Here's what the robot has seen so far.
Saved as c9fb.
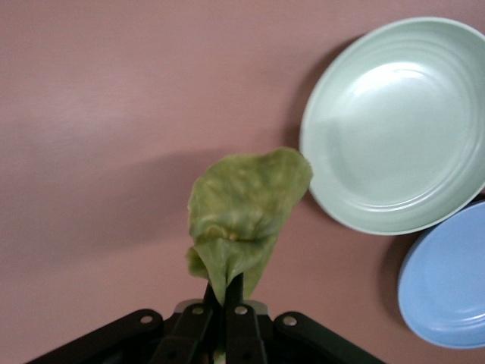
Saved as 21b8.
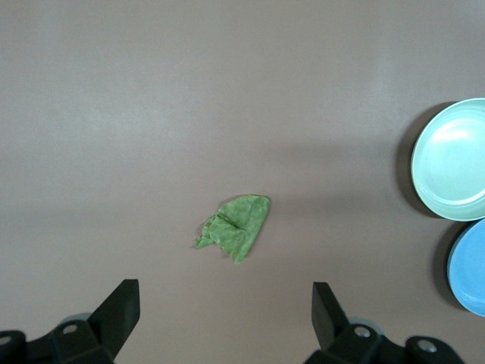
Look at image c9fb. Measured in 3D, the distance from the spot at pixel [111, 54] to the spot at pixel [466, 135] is 0.33 metres.
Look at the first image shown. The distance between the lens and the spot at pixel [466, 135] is 0.28 metres.
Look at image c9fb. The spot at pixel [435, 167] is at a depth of 0.29 metres.
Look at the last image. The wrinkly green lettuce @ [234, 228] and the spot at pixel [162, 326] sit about 0.23 metres from each other.
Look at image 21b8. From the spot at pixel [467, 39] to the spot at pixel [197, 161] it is 0.47 metres.
